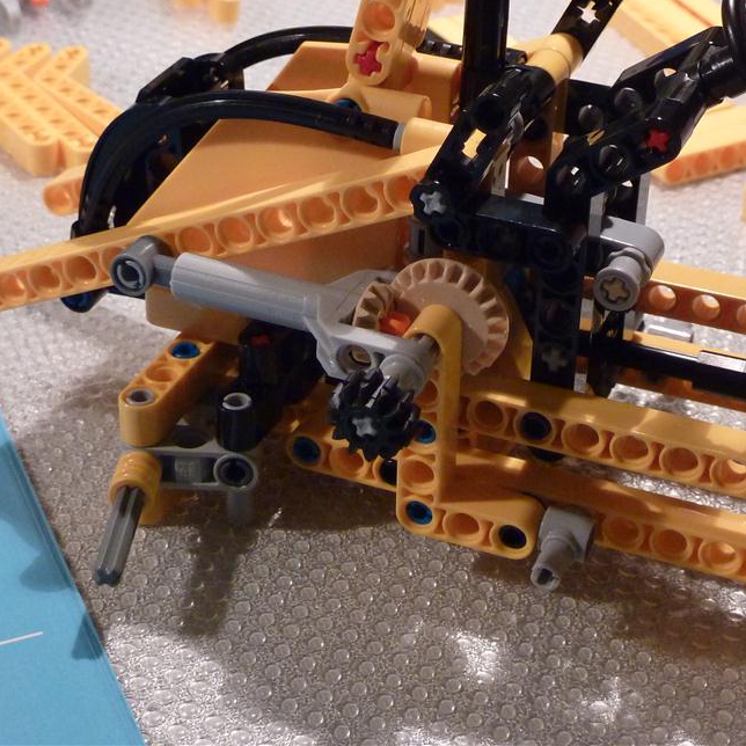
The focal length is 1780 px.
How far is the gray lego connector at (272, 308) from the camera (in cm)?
28.5
